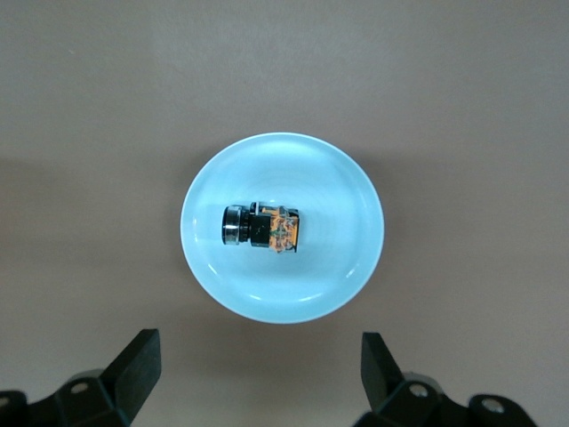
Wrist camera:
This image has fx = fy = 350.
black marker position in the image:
Not in the image
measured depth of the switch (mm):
300
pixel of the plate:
x=338, y=268
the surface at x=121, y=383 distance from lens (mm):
115
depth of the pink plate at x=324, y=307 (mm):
No pink plate in view
